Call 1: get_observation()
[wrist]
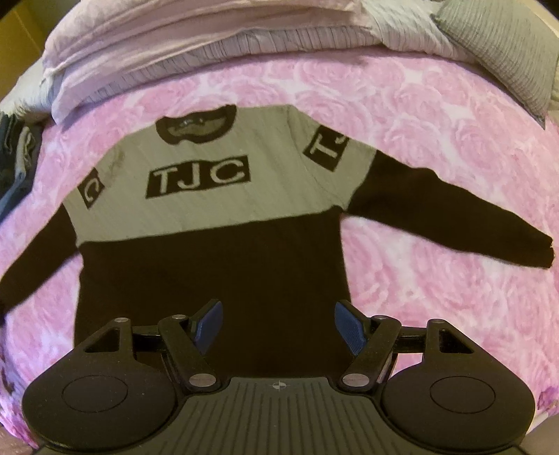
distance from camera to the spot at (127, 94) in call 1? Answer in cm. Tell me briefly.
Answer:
45.6 centimeters or so.
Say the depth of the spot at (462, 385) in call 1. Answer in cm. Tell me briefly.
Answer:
4.4 centimeters or so.
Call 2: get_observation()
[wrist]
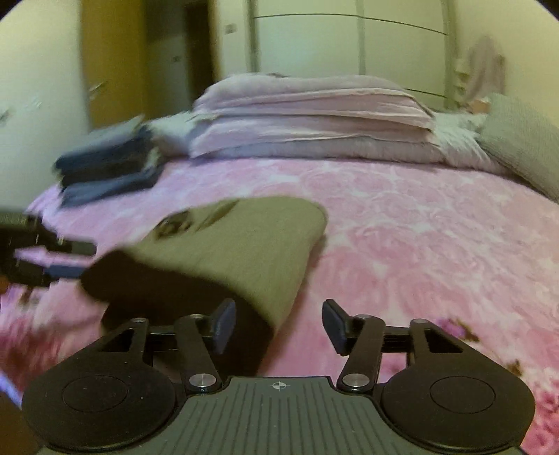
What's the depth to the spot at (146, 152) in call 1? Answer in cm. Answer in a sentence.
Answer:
That's 37.8 centimeters.
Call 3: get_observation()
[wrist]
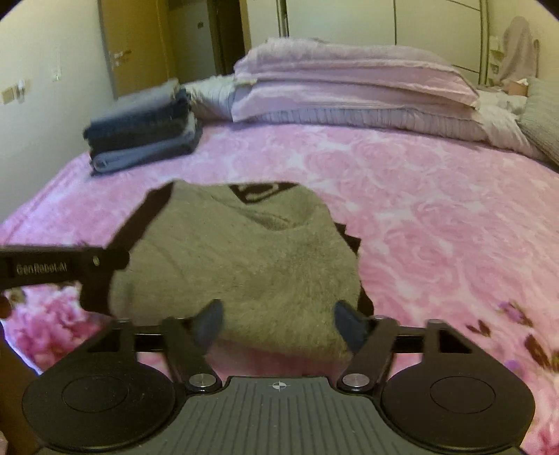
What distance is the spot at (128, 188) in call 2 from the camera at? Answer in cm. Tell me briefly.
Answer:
62.3 centimeters, roughly.
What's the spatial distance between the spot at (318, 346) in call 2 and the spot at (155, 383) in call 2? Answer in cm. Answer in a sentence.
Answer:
I'd say 19.4 centimeters.
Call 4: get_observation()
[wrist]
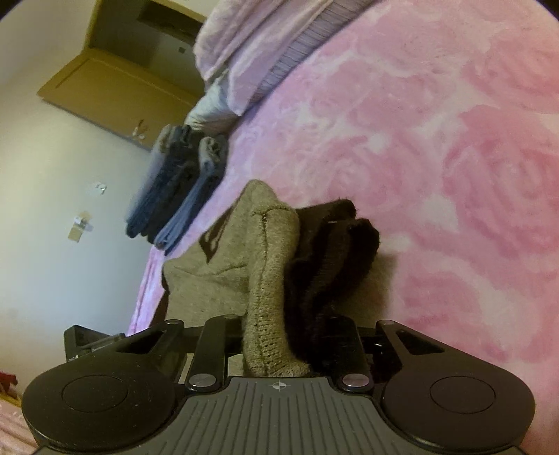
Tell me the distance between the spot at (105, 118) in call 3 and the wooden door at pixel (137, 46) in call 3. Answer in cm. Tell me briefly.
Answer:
~154.7 centimeters
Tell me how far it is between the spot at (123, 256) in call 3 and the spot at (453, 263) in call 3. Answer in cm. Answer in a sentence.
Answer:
That's roughly 34.2 centimeters.
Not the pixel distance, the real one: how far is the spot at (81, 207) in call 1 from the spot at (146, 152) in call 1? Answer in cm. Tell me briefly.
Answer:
Roughly 15.3 centimeters in a straight line.
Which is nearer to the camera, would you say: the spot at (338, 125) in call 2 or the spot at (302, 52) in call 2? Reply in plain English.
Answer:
The spot at (338, 125) in call 2, by the look of it.
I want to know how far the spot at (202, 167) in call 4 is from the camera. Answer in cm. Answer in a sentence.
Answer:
The camera is 56.1 centimeters from the spot at (202, 167) in call 4.
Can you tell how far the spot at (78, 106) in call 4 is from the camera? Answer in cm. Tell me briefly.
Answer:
135.2 centimeters from the camera.
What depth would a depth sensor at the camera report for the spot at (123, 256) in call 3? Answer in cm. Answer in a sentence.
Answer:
It's about 18.8 centimeters away.
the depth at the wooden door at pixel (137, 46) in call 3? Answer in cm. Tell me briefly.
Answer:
About 131.2 centimeters.
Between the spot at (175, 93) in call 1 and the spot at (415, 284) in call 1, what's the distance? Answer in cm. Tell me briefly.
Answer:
Looks like 52.7 centimeters.
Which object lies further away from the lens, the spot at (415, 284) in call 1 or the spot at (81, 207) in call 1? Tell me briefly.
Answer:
the spot at (81, 207) in call 1
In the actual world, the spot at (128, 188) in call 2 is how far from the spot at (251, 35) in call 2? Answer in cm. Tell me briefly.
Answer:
Somewhere around 168.3 centimeters.
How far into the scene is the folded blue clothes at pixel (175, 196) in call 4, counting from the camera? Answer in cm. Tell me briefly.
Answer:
59.7 centimeters from the camera.
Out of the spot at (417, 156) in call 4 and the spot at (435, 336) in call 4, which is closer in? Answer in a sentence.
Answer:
It's the spot at (435, 336) in call 4.
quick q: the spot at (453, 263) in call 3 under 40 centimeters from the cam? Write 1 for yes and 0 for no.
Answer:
1
